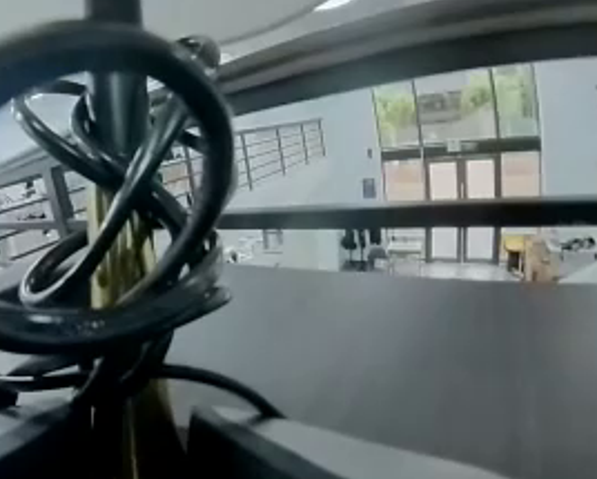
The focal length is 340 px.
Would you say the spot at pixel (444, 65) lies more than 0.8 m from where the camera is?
Nope
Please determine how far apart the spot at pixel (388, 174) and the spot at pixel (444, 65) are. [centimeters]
About 687.7 cm
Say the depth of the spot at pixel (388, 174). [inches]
About 273.4 in
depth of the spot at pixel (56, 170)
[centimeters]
About 67.9 cm
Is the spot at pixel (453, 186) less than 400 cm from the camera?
Nope
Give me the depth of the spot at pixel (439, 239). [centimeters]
About 681.6 cm
